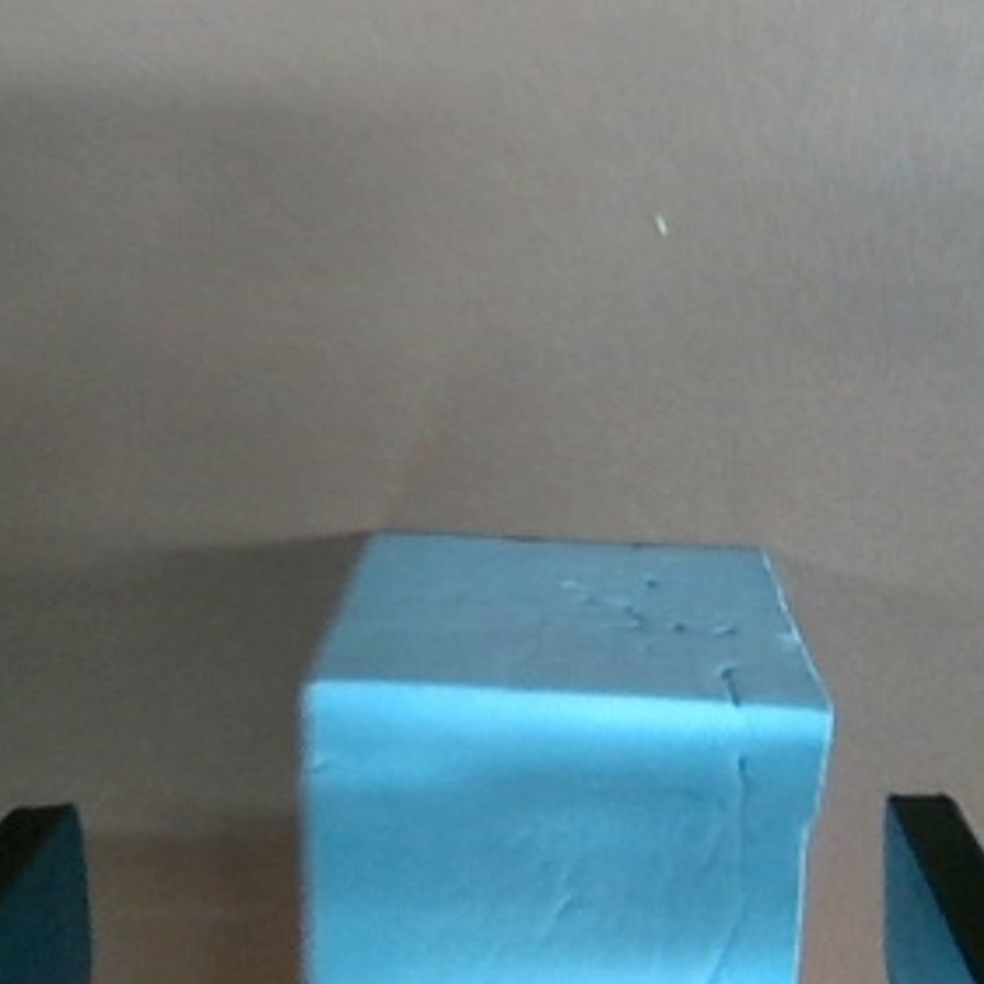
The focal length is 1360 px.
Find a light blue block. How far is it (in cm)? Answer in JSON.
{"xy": [562, 737], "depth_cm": 15.4}
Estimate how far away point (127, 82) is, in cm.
20.6
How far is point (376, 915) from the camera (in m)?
0.157
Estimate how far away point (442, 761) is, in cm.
15.4
